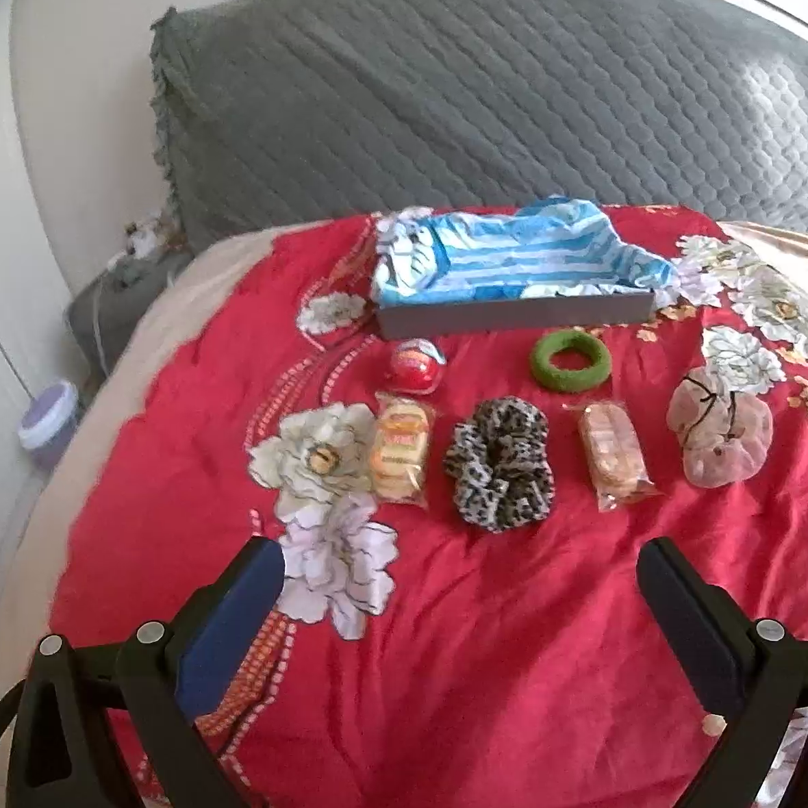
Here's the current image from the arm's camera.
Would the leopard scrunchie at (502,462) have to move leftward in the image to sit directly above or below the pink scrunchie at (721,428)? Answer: no
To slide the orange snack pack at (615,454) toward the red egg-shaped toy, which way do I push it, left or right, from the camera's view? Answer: left
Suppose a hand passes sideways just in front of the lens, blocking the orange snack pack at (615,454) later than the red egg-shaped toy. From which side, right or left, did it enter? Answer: left
